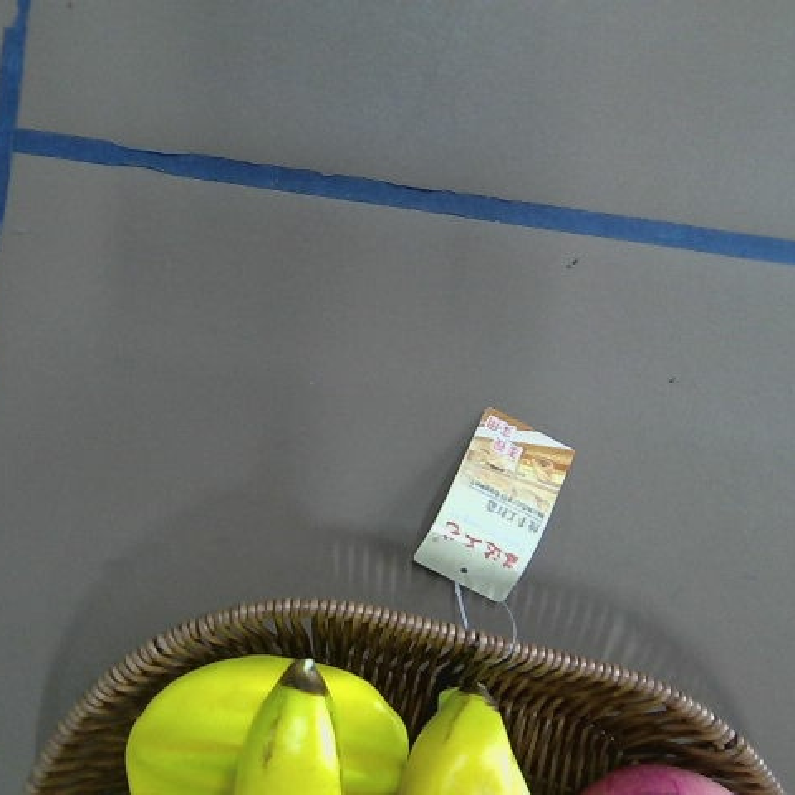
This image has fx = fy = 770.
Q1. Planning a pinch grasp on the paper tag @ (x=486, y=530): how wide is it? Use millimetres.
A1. The paper tag @ (x=486, y=530): about 42 millimetres.

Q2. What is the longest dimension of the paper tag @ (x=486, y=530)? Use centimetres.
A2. Estimated 7.2 centimetres.

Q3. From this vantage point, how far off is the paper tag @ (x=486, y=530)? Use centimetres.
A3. Depth: 31.5 centimetres.

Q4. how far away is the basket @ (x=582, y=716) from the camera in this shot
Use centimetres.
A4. That's 31.4 centimetres.

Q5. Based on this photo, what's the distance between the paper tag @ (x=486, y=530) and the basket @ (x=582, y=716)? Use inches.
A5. roughly 3.4 inches

